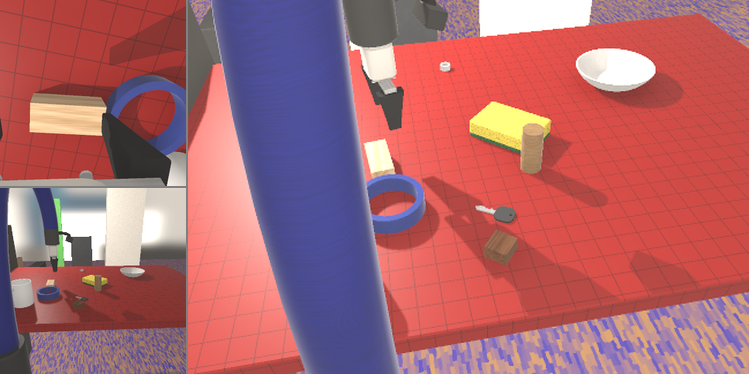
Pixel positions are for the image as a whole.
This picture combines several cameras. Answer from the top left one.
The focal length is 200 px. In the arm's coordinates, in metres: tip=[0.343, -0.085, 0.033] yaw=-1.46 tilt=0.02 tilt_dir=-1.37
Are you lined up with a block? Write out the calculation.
Block: at (66, 114)
Where the gripper would land: (53, 87)
Error right in the picture: about 0.012 m
Error up in the picture: about -0.019 m
Picture right, in the arm's axes = (cos(yaw), sin(yaw)) = (cos(-1.46), sin(-1.46)) = (0.111, -0.994)
Picture up, in the arm's axes = (-sin(yaw), cos(yaw)) = (0.994, 0.111)
Move = error right * picture right + error up * picture up = 0.012 * (0.111, -0.994) + (-0.019) * (0.994, 0.111) = (-0.018, -0.014) m
Target = tip + move = (0.343, -0.085) + (-0.018, -0.014) = (0.325, -0.099) m
Distance to move = sqrt((-0.018)^2 + (-0.014)^2) = 0.023 m
Lined up (within 0.02 m)? 0.023 >= 0.02, so no
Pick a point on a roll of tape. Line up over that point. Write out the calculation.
Roll of tape: at (181, 112)
Where the gripper would land: (53, 87)
Error right in the picture: about 0.140 m
Error up in the picture: about -0.031 m
Picture right, in the arm's axes = (cos(yaw), sin(yaw)) = (cos(-1.46), sin(-1.46)) = (0.111, -0.994)
Picture up, in the arm's axes = (-sin(yaw), cos(yaw)) = (0.994, 0.111)
Move = error right * picture right + error up * picture up = 0.140 * (0.111, -0.994) + (-0.031) * (0.994, 0.111) = (-0.015, -0.143) m
Target = tip + move = (0.343, -0.085) + (-0.015, -0.143) = (0.328, -0.228) m
Distance to move = sqrt((-0.015)^2 + (-0.143)^2) = 0.144 m
Lined up to begin with (within 0.02 m)? 0.144 >= 0.02, so no
